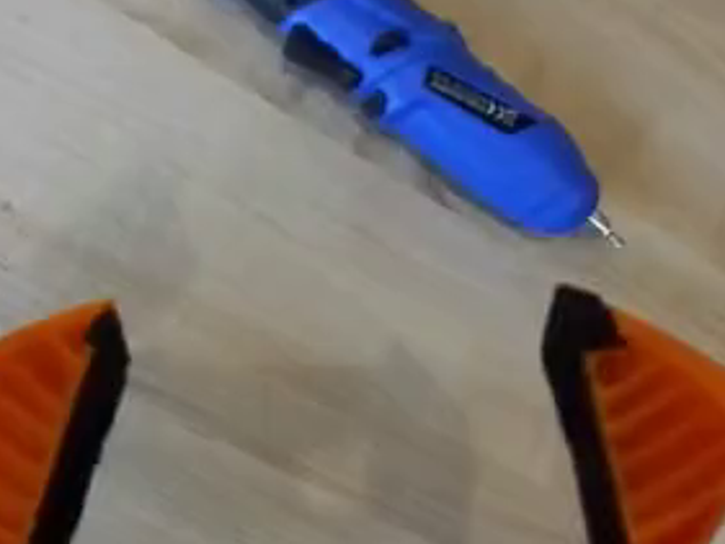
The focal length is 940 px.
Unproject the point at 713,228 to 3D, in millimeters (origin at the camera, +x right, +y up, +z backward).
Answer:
(176, 22, -488)

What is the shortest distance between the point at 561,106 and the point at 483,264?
9.0cm

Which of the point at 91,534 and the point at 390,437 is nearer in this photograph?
the point at 91,534

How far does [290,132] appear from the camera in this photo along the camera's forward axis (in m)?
0.42

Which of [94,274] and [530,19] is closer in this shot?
[94,274]

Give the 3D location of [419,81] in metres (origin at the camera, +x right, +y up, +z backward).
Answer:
(0.023, 0.080, -0.399)

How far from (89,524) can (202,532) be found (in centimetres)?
4.6

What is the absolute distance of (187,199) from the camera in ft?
1.32

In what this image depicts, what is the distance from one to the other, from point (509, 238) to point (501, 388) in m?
0.07

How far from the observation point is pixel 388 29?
0.40 m

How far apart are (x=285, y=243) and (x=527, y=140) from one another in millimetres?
113

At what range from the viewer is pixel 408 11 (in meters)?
0.41

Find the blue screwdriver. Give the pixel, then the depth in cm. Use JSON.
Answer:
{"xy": [390, 63], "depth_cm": 39.8}

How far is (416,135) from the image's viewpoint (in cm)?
41.0

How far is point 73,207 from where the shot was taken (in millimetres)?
386

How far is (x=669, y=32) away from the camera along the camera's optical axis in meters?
0.49

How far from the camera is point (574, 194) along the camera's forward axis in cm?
41.9

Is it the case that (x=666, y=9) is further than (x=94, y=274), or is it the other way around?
(x=666, y=9)
